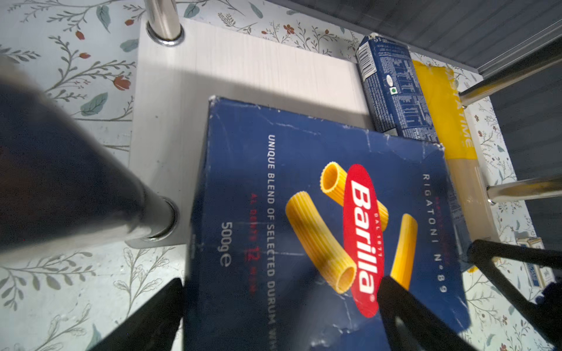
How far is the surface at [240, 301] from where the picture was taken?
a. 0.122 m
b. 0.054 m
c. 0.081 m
c.
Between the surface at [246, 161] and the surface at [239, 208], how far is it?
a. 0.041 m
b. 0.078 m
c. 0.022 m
c.
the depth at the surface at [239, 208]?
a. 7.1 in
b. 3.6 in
b.
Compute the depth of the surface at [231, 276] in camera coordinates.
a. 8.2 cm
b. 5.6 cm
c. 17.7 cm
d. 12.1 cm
a.
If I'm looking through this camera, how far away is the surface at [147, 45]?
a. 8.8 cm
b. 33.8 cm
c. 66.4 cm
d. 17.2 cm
d.
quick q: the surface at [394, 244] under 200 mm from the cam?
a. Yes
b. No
a.
